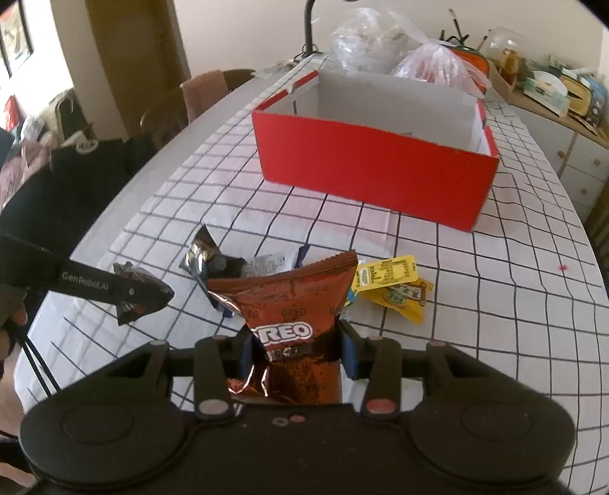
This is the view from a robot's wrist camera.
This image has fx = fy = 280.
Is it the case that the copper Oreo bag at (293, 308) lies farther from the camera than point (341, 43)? no
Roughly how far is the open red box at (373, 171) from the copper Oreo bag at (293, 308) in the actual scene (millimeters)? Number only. 214
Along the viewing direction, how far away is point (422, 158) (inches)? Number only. 9.5
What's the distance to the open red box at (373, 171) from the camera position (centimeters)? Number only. 28.3
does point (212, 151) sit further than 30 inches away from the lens no
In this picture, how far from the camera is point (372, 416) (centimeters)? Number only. 5.3
